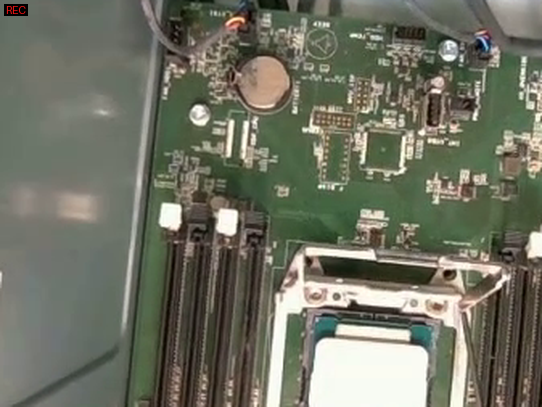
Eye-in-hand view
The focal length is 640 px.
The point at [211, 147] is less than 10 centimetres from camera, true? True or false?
False.
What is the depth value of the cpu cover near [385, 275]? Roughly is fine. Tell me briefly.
24 centimetres from the camera.
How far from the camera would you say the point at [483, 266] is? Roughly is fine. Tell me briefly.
Depth: 23 centimetres.
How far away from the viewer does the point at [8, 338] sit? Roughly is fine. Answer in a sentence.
I'd estimate 16 centimetres.
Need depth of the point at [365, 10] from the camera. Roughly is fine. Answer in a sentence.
The camera is 26 centimetres from the point at [365, 10].
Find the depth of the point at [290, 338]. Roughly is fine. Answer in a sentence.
It's roughly 25 centimetres from the lens.
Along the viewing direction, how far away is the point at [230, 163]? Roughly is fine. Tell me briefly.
Depth: 25 centimetres.
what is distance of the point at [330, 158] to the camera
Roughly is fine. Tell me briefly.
25 centimetres.
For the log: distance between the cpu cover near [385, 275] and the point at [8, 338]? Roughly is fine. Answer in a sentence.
It comes to 14 centimetres.
